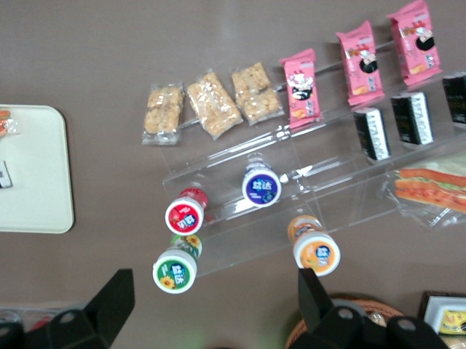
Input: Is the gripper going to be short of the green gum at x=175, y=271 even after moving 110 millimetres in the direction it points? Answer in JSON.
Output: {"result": true}
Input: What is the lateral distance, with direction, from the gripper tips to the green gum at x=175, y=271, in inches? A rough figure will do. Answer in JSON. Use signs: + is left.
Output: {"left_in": 3}
